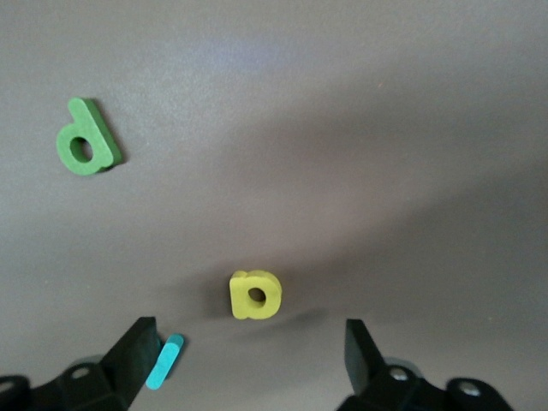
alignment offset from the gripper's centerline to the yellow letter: left by 0.00 meters / up by 0.02 meters
